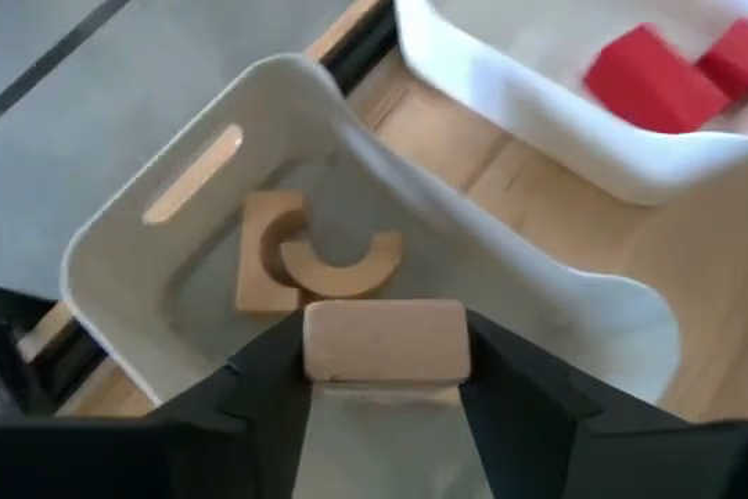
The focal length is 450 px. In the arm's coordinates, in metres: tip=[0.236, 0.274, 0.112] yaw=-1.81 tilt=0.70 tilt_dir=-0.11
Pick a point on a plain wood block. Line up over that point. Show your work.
Plain wood block: at (384, 343)
Going straight down, the gripper lands at: (390, 332)
Gap right in the picture ≈ -0.001 m
Gap up in the picture ≈ -0.007 m
Picture right, in the arm's axes = (cos(yaw), sin(yaw)) = (cos(-1.81), sin(-1.81)) = (-0.237, -0.972)
Picture up, in the arm's axes = (-sin(yaw), cos(yaw)) = (0.972, -0.237)
Move = gap right * picture right + gap up * picture up = -0.001 * (-0.237, -0.972) + (-0.007) * (0.972, -0.237) = (-0.007, 0.003) m
Target = tip + move = (0.236, 0.274) + (-0.007, 0.003) = (0.229, 0.277) m
Distance to move = sqrt((-0.007)^2 + 0.003^2) = 0.008 m
Lined up before the move (within 0.02 m)? 0.008 < 0.02, so yes
